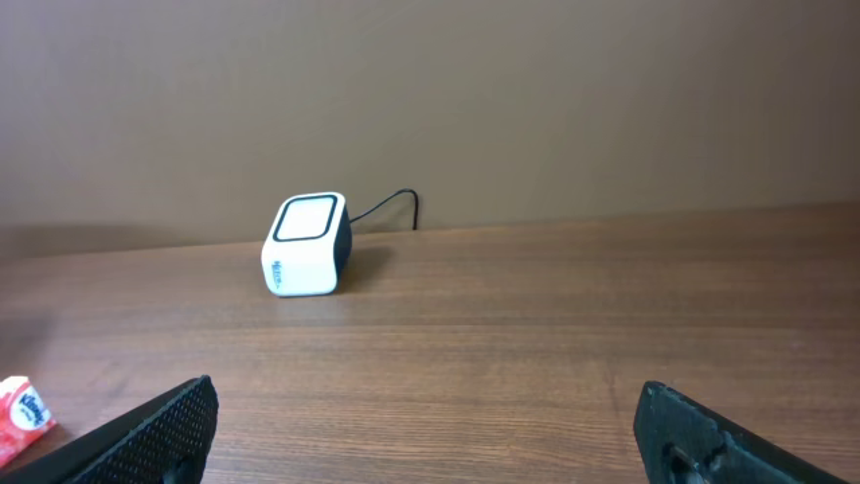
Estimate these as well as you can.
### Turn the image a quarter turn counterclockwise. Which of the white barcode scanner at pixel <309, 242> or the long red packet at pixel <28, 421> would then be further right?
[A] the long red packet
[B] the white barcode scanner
[A] the long red packet

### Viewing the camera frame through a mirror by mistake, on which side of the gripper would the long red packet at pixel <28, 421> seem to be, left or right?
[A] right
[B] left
[A] right

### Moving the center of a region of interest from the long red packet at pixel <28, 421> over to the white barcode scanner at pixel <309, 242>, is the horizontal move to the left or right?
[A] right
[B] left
[A] right

